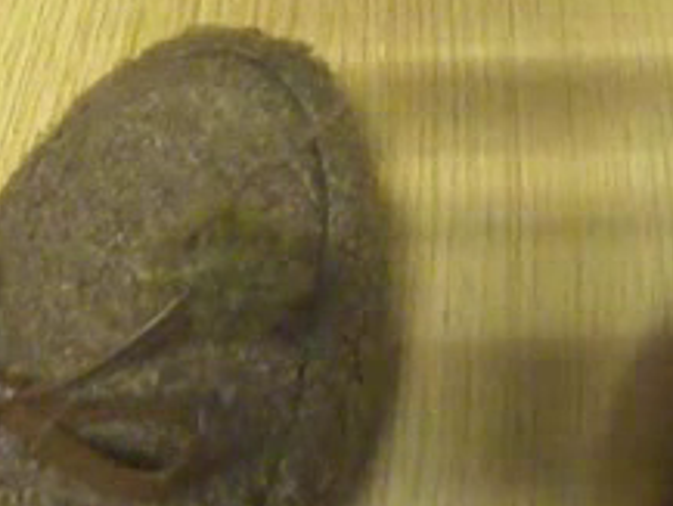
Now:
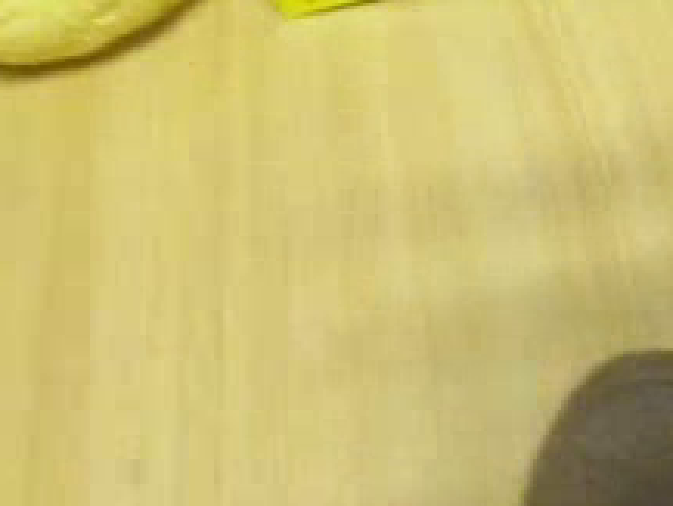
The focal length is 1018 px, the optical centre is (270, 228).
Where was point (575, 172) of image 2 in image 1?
out of view
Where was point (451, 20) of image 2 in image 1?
out of view
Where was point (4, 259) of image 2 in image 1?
out of view
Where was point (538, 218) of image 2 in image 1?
out of view
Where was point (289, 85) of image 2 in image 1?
out of view
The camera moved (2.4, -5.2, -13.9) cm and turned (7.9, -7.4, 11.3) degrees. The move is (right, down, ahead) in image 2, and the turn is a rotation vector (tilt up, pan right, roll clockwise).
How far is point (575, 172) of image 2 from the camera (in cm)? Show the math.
Match in image 1: out of view, so can't triangulate
Estimated depth: about 38.5 cm
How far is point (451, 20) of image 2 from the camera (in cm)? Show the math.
Match in image 1: out of view, so can't triangulate
Estimated depth: about 44.5 cm
